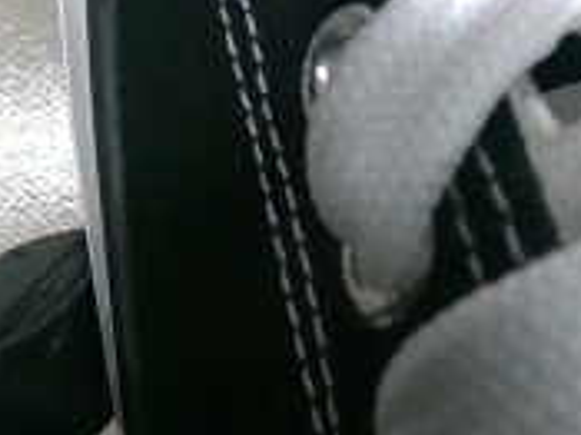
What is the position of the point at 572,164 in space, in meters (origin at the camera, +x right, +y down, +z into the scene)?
(0.020, -0.004, 0.049)

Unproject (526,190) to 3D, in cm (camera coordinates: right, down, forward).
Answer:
(1.7, -0.2, 5.1)

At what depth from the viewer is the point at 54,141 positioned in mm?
300

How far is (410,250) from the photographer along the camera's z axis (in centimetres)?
5.6

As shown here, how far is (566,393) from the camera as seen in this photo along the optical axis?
4.6 centimetres

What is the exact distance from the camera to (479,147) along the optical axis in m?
0.052

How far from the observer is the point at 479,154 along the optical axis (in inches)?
2.06

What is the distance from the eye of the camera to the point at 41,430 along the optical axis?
8.1 centimetres

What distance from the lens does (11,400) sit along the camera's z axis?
0.251 feet

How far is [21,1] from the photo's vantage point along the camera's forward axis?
302mm

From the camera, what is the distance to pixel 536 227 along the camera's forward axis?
1.97 inches

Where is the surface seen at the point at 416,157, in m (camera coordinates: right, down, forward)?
(0.010, -0.004, 0.054)
